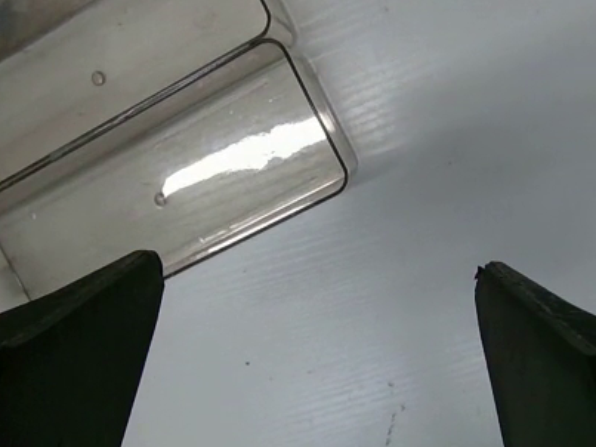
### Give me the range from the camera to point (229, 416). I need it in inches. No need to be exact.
Roughly 14 in

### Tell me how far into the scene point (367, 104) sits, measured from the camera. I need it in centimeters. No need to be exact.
Roughly 31 cm

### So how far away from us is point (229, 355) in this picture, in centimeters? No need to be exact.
Roughly 35 cm

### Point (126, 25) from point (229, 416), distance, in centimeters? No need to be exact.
Roughly 24 cm

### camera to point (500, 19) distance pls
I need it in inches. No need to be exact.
Roughly 11 in

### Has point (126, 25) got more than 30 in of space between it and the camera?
No

